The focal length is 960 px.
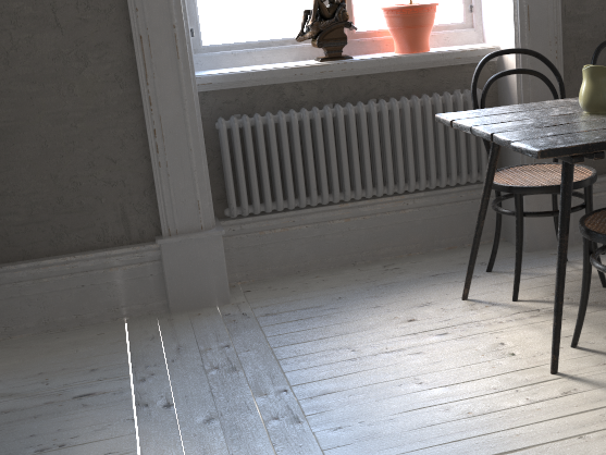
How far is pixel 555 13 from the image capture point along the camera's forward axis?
4.02 meters

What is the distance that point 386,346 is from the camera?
3.34 m

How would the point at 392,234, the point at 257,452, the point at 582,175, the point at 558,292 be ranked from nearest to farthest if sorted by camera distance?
the point at 257,452
the point at 558,292
the point at 582,175
the point at 392,234

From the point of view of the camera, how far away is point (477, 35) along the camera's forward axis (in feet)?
14.4

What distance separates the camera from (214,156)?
4125mm

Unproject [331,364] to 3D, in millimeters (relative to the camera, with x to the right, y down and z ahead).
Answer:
(96, 459, 3255)

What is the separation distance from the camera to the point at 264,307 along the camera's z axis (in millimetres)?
3902

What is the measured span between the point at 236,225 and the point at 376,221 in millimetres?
623

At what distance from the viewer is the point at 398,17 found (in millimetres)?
4103

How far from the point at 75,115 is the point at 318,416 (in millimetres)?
1594

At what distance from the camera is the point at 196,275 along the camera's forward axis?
12.9ft

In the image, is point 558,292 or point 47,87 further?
point 47,87

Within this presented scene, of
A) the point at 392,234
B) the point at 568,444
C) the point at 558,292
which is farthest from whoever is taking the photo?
the point at 392,234

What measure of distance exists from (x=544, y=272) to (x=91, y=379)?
1816mm

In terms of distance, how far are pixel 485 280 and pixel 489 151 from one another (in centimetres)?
53

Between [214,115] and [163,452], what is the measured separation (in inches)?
66.7

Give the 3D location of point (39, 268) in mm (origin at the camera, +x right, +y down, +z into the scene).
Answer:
(-987, 155, 3833)

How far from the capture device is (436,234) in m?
4.39

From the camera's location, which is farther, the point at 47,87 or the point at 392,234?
the point at 392,234

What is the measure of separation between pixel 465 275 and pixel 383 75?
37.2 inches

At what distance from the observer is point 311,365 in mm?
3266

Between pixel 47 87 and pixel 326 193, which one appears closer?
pixel 47 87

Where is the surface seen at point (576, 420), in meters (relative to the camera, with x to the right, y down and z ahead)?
(0.77, 0.55, 2.64)
